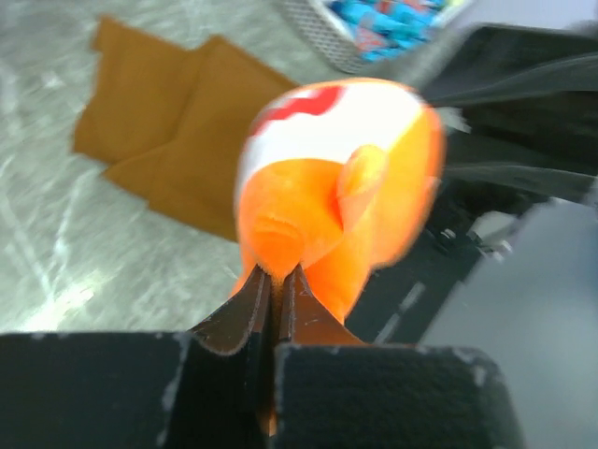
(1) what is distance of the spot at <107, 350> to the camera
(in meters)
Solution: 0.033 meters
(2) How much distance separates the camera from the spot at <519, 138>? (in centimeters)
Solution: 23.7 centimeters
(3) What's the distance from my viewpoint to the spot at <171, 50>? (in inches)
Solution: 15.3 inches
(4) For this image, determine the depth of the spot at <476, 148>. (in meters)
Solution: 0.233 meters
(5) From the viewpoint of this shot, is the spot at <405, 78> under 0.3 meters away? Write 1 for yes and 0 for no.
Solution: 0
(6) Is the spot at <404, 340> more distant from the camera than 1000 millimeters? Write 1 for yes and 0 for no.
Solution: 0
